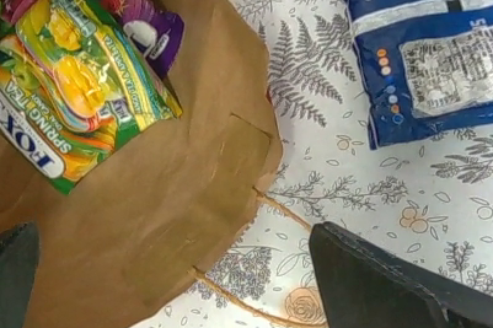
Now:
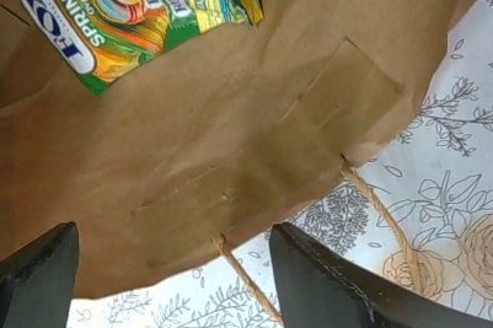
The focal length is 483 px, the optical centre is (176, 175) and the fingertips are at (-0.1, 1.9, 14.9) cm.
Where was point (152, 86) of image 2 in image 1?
[111, 178]
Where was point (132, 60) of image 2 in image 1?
[92, 160]
